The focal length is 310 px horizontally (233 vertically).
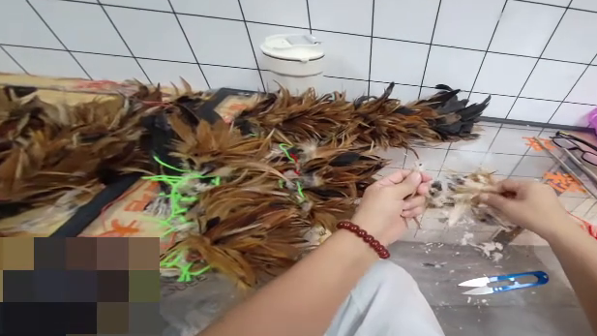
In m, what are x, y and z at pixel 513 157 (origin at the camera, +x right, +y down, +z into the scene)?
(0.519, -0.041, 0.642)

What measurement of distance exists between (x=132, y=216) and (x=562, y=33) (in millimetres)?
701

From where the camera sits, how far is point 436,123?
1.576 ft

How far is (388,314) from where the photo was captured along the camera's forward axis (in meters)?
0.370

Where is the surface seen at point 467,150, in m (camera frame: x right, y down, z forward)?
(0.409, -0.062, 0.685)

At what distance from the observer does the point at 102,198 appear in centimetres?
46.9

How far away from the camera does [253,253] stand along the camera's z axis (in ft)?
1.096

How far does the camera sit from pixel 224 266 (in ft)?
0.954

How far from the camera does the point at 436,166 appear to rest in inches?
30.10

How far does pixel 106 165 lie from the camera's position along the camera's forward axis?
491 mm

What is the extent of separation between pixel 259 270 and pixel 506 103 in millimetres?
582

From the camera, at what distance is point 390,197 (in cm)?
30.7

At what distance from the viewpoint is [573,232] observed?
0.756 ft

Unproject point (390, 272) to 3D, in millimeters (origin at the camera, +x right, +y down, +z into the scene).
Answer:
(130, 207, 433)

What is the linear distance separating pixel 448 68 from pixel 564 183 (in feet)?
1.132
